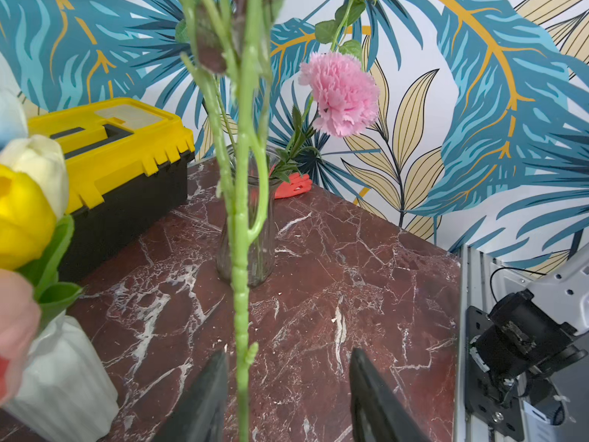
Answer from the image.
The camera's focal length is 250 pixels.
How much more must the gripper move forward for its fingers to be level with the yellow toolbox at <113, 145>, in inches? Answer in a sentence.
In the gripper's forward direction, the gap from the tips to the yellow toolbox at <113, 145> measures 12.1 inches.
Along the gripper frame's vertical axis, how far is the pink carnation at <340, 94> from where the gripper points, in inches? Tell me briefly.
It's 3.0 inches up.
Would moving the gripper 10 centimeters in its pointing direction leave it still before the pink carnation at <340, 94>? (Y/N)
Y.
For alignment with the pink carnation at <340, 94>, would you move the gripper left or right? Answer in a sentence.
Aligning the TCP with the pink carnation at <340, 94> requires a shift to the right.
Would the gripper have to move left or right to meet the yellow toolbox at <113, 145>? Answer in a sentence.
Relative to my fingers, the yellow toolbox at <113, 145> is on my left.
